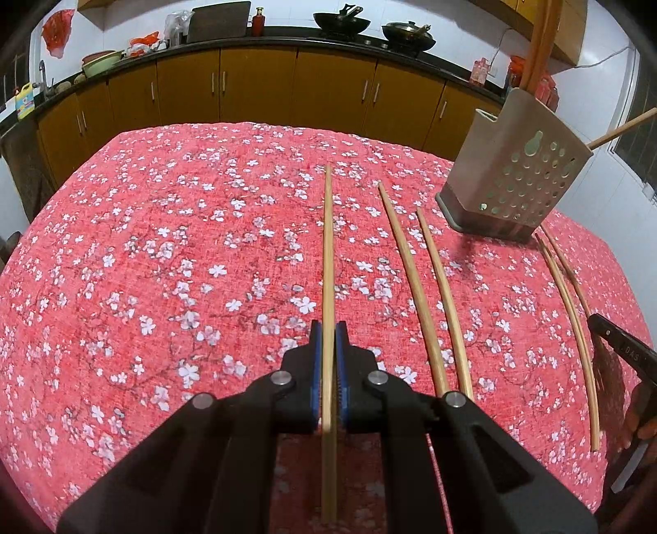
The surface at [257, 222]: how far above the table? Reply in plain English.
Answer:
Relative to the table, the height of the surface at [257, 222] is 0.0 cm.
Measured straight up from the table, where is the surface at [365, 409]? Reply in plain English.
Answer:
The surface at [365, 409] is 4.9 cm above the table.
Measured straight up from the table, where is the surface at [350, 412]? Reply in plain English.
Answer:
The surface at [350, 412] is 4.9 cm above the table.
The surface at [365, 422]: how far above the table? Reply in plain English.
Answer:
Measured up from the table, the surface at [365, 422] is at 4.9 cm.
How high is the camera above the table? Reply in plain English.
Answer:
The camera is 12.2 cm above the table.
